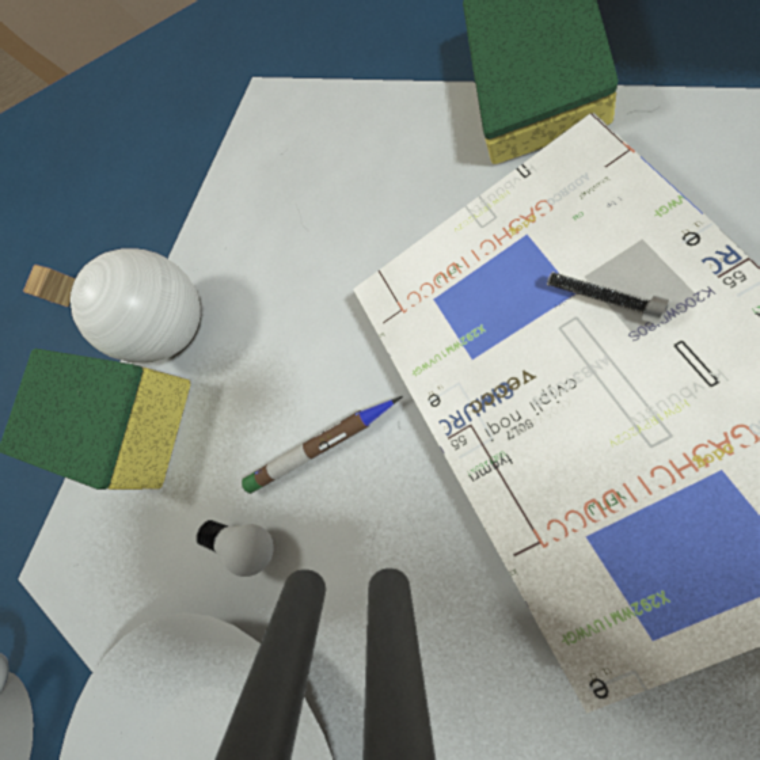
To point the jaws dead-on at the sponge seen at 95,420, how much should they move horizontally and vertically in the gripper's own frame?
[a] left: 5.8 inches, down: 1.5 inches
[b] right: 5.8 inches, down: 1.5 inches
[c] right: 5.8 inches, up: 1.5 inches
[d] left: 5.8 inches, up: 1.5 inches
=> d
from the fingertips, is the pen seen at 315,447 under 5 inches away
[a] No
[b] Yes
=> b
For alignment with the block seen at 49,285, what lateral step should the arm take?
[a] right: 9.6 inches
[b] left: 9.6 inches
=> b
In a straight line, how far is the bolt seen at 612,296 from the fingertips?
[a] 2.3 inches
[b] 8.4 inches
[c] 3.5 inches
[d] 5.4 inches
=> d
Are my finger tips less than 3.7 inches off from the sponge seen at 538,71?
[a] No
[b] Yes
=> a
